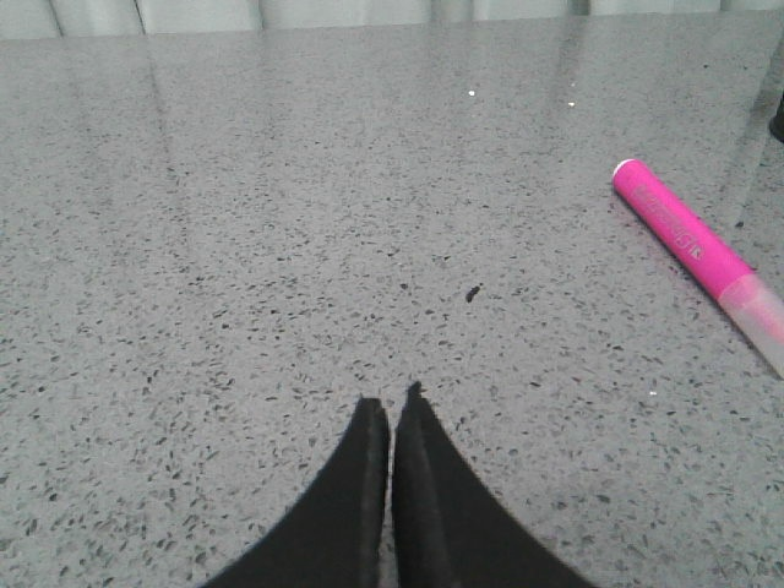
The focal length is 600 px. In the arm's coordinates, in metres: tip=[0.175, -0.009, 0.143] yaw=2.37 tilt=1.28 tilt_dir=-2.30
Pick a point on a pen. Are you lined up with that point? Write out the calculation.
Pen: pixel (698, 251)
Going straight down, the gripper lands at: (402, 555)
Error right in the image ≈ 0.110 m
Error up in the image ≈ 0.111 m
Image right, in the arm's axes = (cos(yaw), sin(yaw)) = (cos(2.37), sin(2.37)) = (-0.717, 0.697)
Image up, in the arm's axes = (-sin(yaw), cos(yaw)) = (-0.697, -0.717)
Move = error right × image right + error up × image up = 0.110 × (-0.717, 0.697) + 0.111 × (-0.697, -0.717) = (-0.156, -0.003) m
Goal = tip + move = (0.175, -0.009) + (-0.156, -0.003) = (0.019, -0.012) m
Length of the move = √((-0.156)² + (-0.003)²) = 0.156 m
Lined up (within 0.02 m)? 0.156 ≥ 0.02, so no
